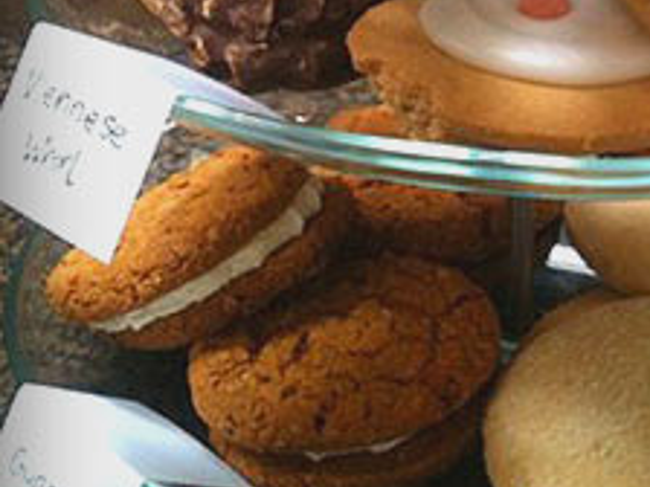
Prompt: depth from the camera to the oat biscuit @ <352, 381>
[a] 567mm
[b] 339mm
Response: a

